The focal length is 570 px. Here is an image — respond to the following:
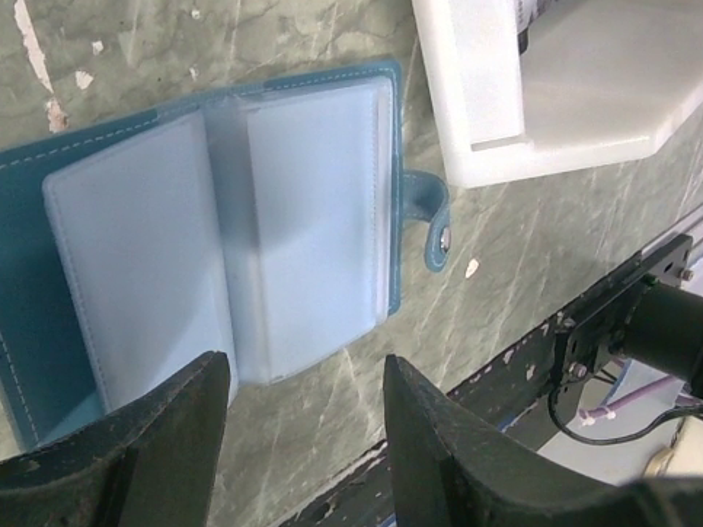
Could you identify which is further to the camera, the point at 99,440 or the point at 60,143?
the point at 60,143

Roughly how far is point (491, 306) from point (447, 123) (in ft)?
0.490

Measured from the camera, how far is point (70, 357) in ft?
0.518

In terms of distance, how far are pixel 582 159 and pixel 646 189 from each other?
0.257 meters

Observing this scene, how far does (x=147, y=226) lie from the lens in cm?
14.5

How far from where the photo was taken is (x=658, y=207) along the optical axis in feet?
1.464

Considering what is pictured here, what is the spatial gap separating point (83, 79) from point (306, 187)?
0.228 ft

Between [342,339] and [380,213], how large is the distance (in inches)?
1.96

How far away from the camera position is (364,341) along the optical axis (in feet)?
0.826

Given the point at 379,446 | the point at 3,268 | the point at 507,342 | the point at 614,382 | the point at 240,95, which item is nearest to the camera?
the point at 3,268

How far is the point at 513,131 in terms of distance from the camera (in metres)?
0.198

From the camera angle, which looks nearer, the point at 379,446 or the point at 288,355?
the point at 288,355

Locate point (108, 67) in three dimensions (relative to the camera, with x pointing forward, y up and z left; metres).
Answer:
(0.145, 0.050, 0.062)

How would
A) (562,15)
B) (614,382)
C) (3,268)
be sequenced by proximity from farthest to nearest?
(614,382), (562,15), (3,268)

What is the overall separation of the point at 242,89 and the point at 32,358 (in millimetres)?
98

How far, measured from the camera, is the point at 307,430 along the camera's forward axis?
0.805 ft

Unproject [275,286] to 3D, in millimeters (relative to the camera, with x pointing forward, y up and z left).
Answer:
(186, -8, 25)

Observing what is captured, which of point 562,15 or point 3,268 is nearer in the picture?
point 3,268

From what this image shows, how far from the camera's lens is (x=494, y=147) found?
20.0cm

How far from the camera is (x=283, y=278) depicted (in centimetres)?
18.7

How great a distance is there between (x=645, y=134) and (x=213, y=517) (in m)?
0.212

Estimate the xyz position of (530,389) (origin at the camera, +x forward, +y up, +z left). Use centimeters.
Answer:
(39.1, -8.7, -12.2)

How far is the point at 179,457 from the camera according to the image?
99 millimetres
